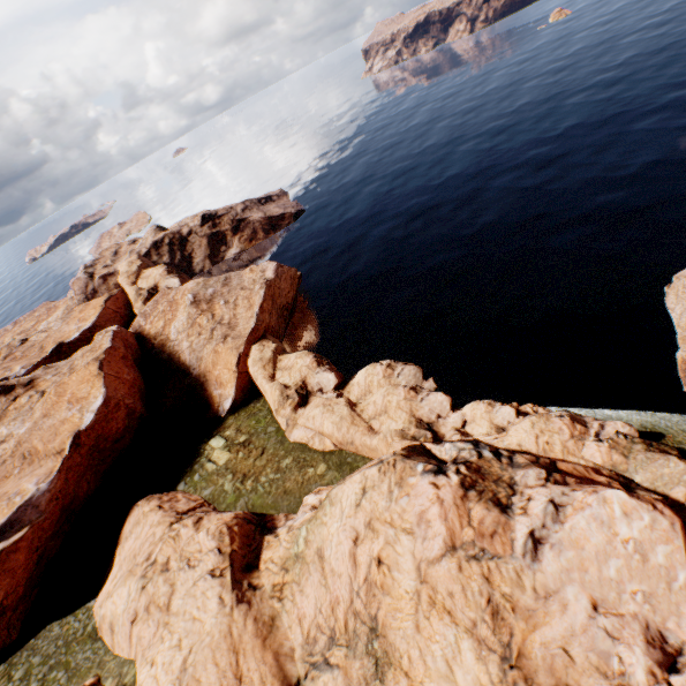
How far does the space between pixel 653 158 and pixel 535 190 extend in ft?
43.8

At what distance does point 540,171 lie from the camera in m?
55.0

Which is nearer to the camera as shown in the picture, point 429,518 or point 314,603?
point 429,518

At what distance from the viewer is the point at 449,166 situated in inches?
2712

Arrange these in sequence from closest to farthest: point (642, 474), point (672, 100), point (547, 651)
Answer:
1. point (547, 651)
2. point (642, 474)
3. point (672, 100)

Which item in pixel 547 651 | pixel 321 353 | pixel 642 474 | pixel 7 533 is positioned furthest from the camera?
pixel 321 353

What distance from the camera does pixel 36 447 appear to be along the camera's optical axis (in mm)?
36452

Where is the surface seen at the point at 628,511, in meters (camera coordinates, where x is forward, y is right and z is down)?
(16.96, 12.91, 7.58)

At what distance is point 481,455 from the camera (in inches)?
838

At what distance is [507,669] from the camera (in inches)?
608

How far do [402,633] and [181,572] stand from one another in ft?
47.8

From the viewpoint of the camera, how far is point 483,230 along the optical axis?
50253 mm

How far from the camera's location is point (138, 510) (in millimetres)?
31200

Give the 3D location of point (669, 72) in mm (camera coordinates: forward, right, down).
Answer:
(60311, 54132, -45042)

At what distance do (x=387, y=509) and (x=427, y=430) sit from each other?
1019cm

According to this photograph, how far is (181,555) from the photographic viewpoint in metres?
24.6

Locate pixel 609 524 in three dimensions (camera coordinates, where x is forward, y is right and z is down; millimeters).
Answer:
(16953, 12012, 8148)

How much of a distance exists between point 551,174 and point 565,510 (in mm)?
51883

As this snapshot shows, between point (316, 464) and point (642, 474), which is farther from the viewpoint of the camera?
point (316, 464)

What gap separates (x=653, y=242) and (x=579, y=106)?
43.3 meters

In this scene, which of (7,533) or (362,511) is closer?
(362,511)

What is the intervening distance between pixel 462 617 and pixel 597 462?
12535mm

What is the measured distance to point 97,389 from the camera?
38.8m
